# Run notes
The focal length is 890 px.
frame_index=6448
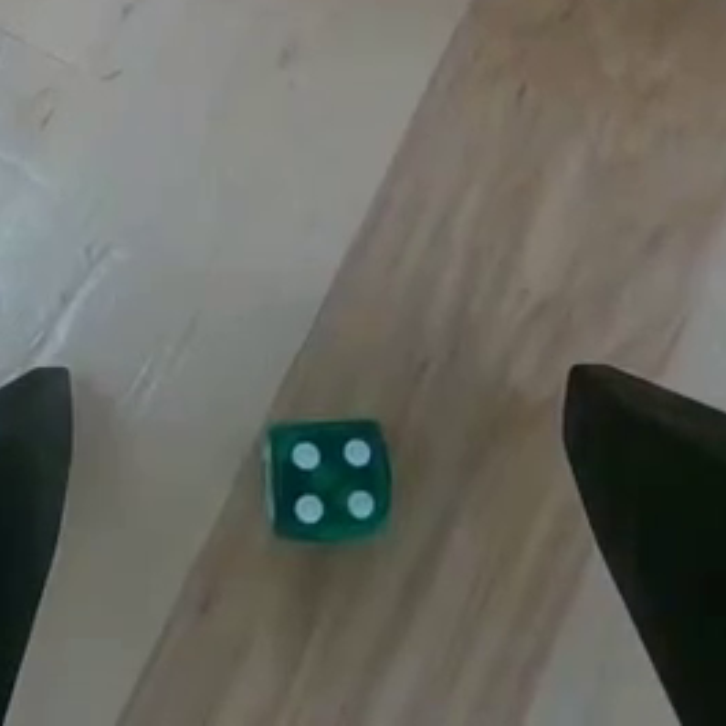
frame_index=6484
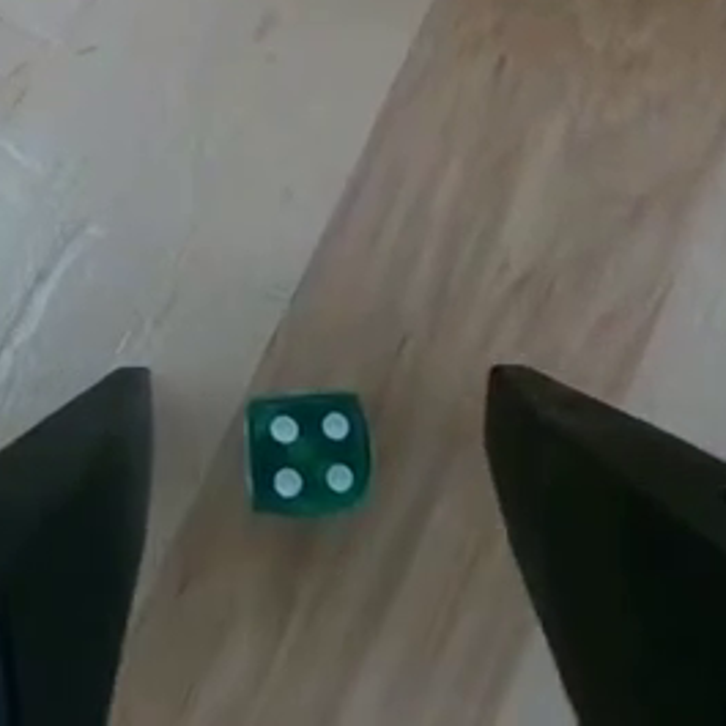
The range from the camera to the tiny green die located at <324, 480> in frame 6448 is 102mm.
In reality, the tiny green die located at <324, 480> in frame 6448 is 14mm wide.
